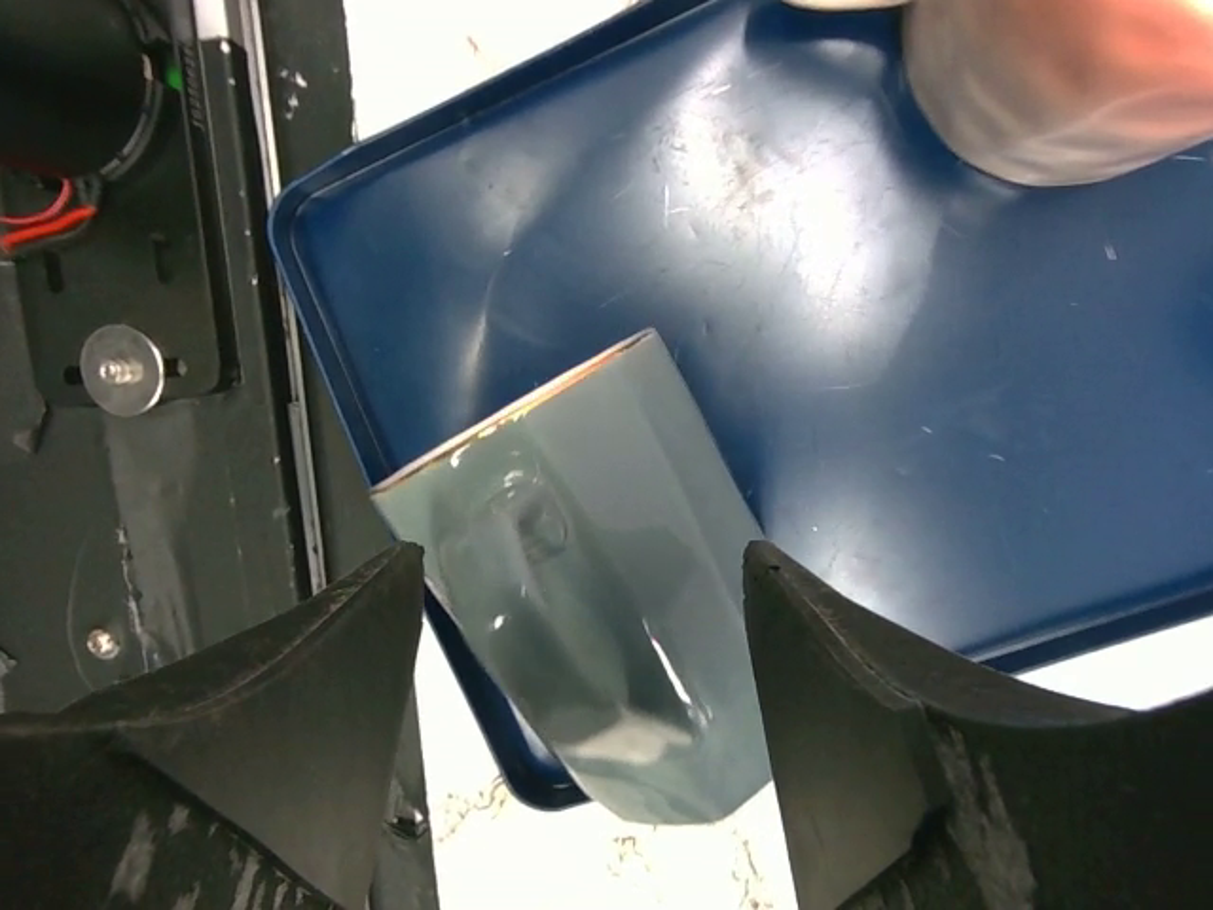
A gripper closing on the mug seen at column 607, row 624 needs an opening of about 71 millimetres.
